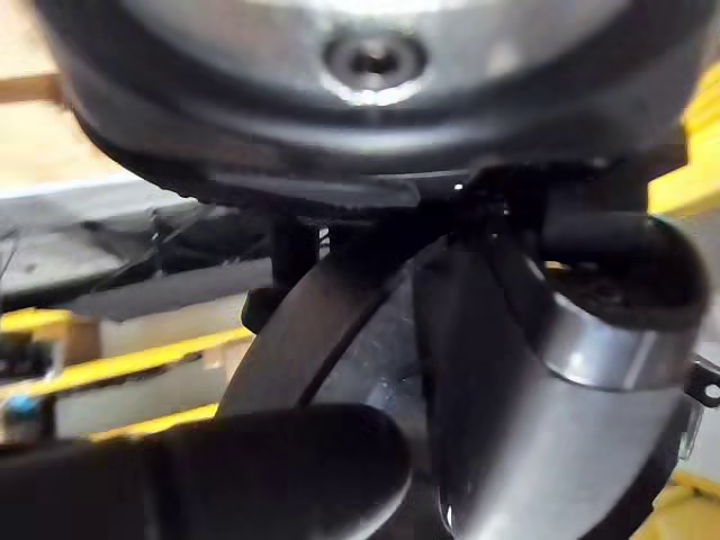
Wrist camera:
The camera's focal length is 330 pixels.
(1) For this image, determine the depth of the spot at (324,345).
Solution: Estimated at 7.3 cm.
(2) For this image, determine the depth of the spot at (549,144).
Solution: Estimated at 4.5 cm.
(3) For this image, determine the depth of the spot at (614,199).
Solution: Estimated at 5.1 cm.
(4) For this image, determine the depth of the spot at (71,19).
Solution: Estimated at 3.9 cm.
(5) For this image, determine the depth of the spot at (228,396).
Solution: Estimated at 8.9 cm.
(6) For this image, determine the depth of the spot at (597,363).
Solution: Estimated at 4.5 cm.
